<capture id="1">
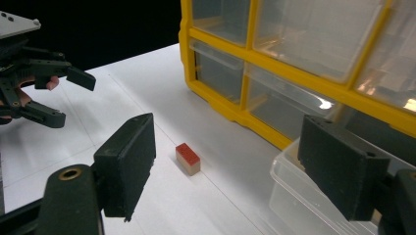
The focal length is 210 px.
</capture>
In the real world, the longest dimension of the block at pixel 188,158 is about 42 mm.
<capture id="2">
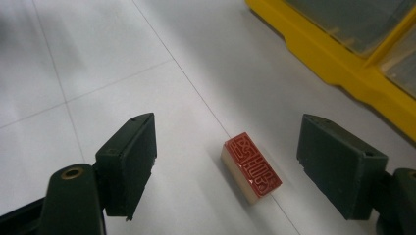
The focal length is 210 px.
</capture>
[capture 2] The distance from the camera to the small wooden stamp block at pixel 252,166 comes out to 115 mm.
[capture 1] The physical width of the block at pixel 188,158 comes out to 22 mm.
